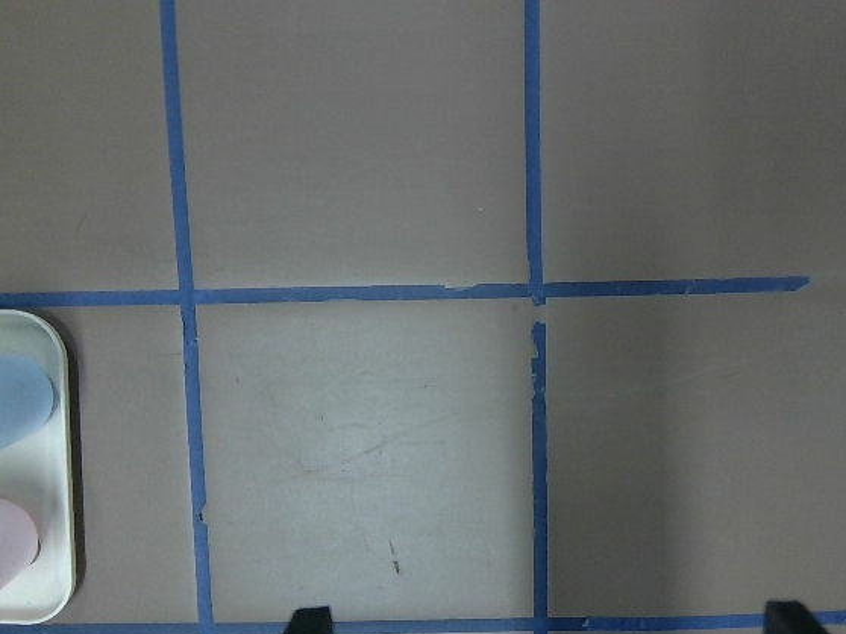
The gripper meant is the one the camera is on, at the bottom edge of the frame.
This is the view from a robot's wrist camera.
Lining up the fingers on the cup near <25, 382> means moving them 316 mm to the left and 13 mm up.
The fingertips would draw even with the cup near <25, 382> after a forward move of 296 mm.
